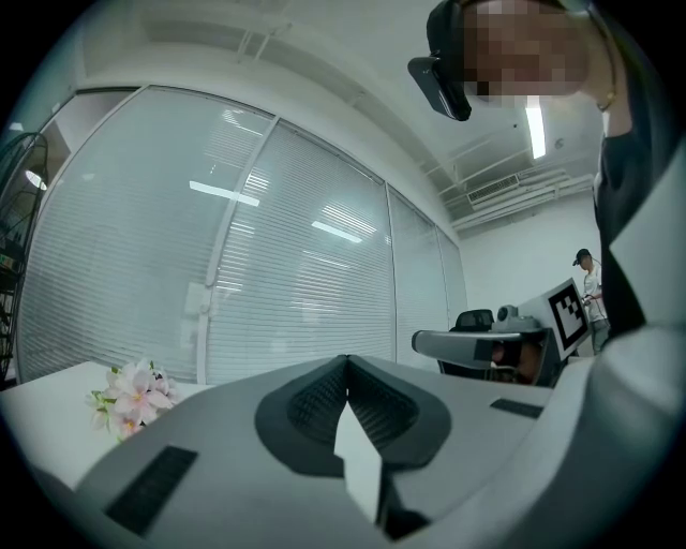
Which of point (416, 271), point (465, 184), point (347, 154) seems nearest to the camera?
point (347, 154)

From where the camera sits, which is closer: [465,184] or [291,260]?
[291,260]

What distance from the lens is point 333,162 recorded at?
0.977 meters

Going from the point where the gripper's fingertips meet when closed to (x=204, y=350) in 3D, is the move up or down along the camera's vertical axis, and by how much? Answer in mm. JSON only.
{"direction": "down", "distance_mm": 191}

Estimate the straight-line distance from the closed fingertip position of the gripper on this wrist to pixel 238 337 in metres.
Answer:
0.574

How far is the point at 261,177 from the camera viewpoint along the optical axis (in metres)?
0.642

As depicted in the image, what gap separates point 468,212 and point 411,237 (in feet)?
6.451

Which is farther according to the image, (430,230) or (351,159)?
(430,230)

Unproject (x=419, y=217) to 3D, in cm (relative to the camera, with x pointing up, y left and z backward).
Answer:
(63.3, -80.7, -160.0)

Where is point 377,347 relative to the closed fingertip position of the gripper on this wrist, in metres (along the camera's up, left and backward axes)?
(-0.363, -0.181, -0.763)

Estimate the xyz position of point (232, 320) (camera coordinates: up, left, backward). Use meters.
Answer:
(-0.159, 0.401, -0.498)

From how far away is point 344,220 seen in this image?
92.2 centimetres

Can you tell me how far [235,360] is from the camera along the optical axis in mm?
470

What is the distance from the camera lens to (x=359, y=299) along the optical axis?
2.839 feet

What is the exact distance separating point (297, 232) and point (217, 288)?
418mm

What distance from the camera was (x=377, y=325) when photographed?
908 millimetres

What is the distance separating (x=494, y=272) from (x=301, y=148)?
2.882 m

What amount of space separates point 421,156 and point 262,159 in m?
2.284

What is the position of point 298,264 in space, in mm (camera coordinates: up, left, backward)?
(50, 206, -702)

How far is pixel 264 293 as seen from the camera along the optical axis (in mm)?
589

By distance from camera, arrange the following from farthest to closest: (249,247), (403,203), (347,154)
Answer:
(403,203), (347,154), (249,247)

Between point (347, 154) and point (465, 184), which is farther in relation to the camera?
point (465, 184)

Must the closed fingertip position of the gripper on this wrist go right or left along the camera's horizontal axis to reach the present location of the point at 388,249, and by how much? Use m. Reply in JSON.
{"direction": "right", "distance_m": 0.303}

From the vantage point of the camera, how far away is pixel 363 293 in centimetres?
89.5

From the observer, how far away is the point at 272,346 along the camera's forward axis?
56.4 centimetres

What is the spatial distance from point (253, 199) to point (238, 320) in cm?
50.1

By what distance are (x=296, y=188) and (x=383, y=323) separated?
2.960 ft
